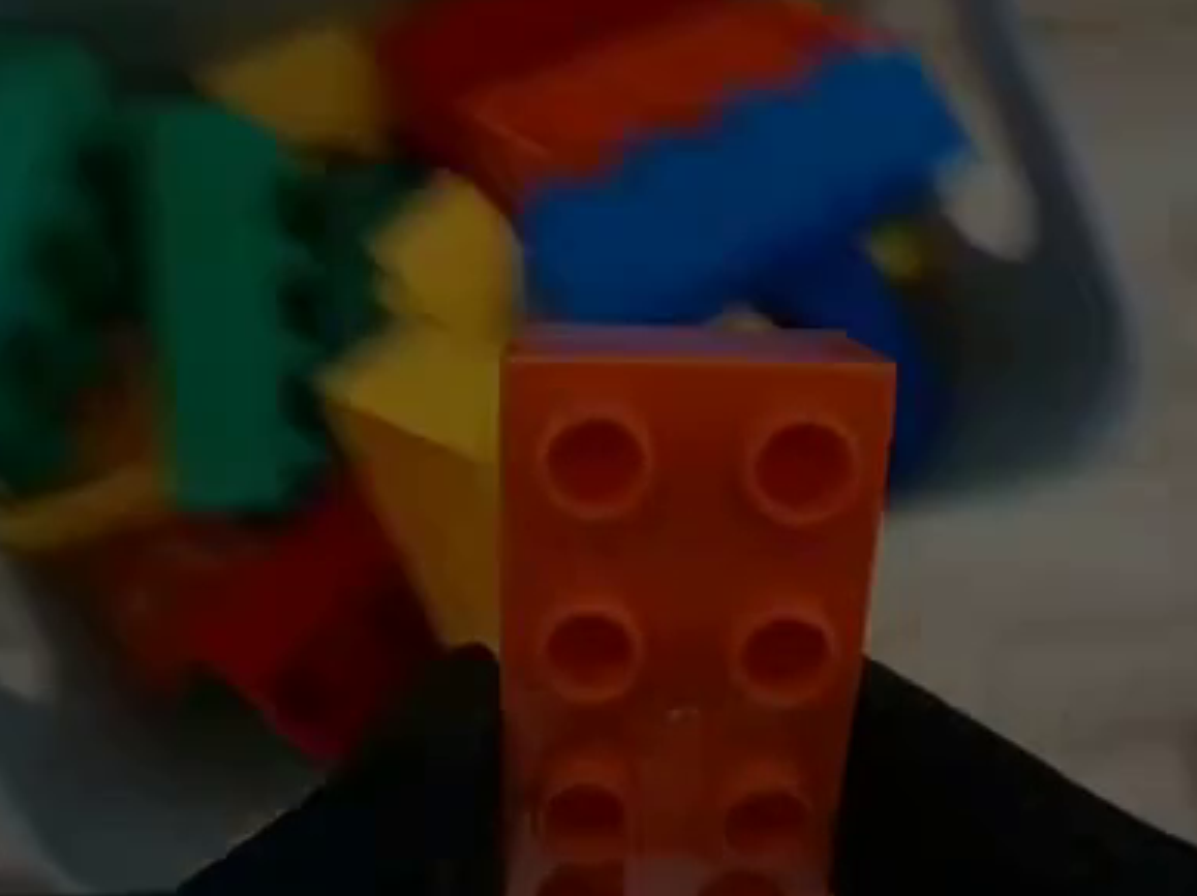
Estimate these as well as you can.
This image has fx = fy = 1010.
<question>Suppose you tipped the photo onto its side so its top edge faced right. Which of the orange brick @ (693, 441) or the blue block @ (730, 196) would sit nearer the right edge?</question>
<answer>the blue block</answer>
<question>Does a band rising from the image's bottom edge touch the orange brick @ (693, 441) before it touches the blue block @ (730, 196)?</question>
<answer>yes</answer>
